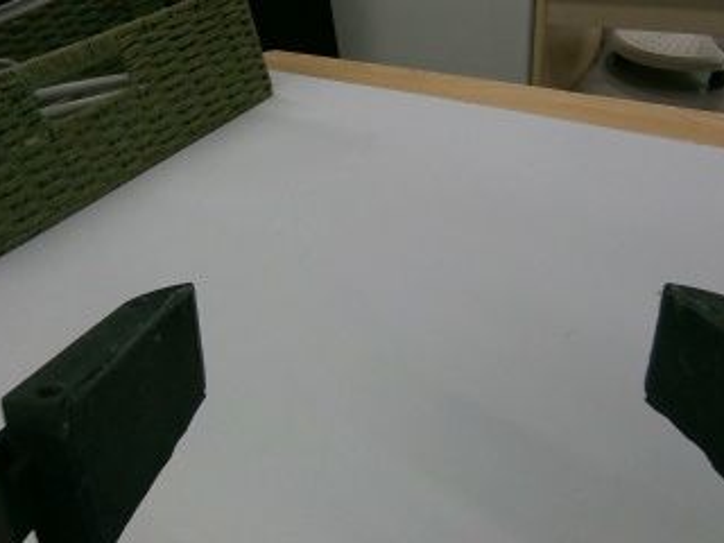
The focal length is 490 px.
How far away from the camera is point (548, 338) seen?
26.0cm

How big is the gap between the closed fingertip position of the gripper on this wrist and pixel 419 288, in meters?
0.19

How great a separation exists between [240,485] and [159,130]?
366mm

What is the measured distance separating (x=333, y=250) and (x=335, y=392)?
11.6cm

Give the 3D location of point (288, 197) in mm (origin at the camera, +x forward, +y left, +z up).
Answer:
(402, 59, 60)

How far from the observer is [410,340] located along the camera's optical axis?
0.903 ft

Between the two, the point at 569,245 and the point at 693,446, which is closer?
the point at 693,446

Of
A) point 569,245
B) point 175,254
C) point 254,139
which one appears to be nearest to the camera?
point 569,245

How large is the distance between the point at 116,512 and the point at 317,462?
0.17 m

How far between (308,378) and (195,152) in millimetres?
313

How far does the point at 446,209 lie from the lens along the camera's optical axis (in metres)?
0.35

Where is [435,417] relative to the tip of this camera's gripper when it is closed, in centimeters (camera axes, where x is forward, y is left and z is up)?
(12.6, -2.3, -6.5)

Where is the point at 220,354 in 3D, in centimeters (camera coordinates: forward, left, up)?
(29.3, 8.3, -4.9)

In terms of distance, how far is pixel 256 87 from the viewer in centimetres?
54.2

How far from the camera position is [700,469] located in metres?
0.20

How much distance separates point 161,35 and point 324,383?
14.51 inches

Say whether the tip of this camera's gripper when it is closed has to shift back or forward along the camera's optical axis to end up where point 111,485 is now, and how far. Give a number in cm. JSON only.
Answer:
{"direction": "back", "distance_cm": 4.6}

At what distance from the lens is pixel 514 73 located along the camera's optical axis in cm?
148.6

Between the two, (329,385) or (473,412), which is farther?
(329,385)

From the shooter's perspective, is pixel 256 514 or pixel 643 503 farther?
pixel 256 514

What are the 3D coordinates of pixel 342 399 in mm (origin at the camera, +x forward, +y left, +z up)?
(256, 10, -66)

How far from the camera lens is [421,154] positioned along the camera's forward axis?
416 mm

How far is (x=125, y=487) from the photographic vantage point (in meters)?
0.07

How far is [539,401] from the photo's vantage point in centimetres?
23.4

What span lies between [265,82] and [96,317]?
0.33m

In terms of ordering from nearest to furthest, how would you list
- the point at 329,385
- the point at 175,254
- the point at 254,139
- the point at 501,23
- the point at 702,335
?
the point at 702,335, the point at 329,385, the point at 175,254, the point at 254,139, the point at 501,23

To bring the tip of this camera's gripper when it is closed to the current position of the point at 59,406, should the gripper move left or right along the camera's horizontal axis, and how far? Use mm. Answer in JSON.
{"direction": "left", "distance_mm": 48}
